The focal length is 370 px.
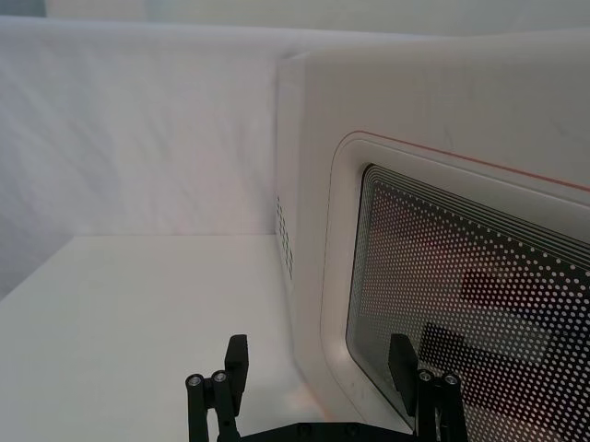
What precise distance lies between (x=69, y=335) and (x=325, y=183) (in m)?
0.296

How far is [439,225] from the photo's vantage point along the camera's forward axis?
156 millimetres

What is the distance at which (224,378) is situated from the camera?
0.503ft

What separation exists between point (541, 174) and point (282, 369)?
0.275 meters

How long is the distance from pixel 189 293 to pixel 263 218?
0.188m

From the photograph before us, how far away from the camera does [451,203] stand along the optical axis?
0.492ft

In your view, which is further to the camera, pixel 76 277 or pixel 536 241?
pixel 76 277

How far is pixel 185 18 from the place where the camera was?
1.807 ft

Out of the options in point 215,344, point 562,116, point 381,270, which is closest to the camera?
point 562,116

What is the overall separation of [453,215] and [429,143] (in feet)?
0.104

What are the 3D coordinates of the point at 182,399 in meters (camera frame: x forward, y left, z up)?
(0.290, 0.092, -0.143)

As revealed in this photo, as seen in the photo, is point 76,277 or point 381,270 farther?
point 76,277

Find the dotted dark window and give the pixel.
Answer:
(479, 305)

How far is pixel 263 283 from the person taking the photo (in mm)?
449

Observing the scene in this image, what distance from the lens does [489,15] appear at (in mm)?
622

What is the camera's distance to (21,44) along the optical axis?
44.0 centimetres

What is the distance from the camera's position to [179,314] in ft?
1.261

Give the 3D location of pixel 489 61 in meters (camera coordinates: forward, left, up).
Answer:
(0.115, -0.061, 0.051)
